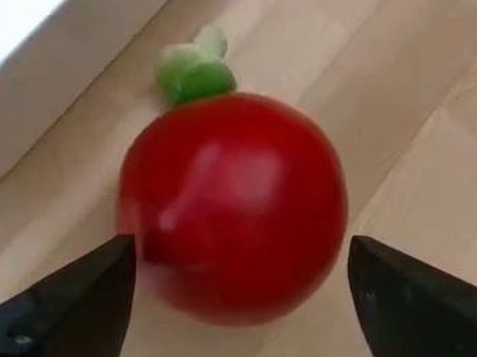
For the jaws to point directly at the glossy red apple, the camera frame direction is up.
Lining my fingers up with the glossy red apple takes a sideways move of 3 mm to the left.
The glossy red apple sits 104 mm from the camera.
